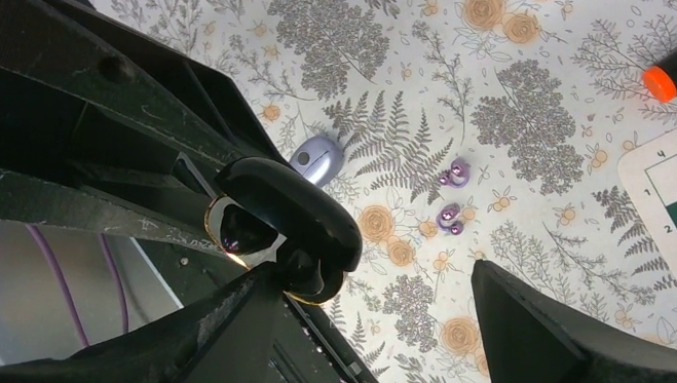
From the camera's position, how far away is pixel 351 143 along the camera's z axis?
484 millimetres

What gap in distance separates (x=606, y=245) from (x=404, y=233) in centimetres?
19.5

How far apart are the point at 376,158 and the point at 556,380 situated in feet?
1.323

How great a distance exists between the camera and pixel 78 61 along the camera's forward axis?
0.463 feet

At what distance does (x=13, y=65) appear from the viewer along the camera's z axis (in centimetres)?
13.5

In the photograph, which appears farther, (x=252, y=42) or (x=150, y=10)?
(x=150, y=10)

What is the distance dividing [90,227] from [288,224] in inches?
2.95

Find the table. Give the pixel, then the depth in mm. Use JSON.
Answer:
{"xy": [555, 67], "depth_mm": 403}

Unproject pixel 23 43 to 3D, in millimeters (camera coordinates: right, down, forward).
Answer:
(-87, -41, 133)

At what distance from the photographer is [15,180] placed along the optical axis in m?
0.148

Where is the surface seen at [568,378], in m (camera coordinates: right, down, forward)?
(0.039, 0.032, 0.071)

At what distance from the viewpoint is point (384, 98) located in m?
0.467

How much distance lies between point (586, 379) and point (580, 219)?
0.383 m

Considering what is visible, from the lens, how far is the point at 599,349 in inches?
2.69

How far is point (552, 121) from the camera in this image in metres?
0.405

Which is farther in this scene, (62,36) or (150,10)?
(150,10)

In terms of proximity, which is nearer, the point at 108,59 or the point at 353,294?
the point at 108,59

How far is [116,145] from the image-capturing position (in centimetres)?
18.9
